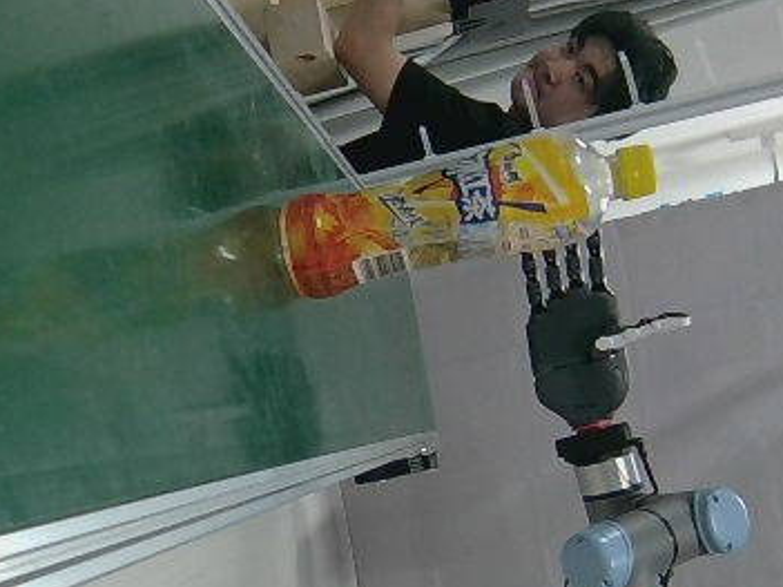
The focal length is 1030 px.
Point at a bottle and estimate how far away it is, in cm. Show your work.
Position in the image: (527, 195)
Endpoints: (458, 161), (477, 255)
Span in the image = √((477 − 458)² + (255 − 161)²) = 96 px
Actual span ≈ 6.0 cm
Depth = focal length × actual span / span in the image = 1030 × 6.0 / 96 = 64.4 cm
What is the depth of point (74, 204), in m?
0.311
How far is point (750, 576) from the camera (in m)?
1.500
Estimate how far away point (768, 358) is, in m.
1.486
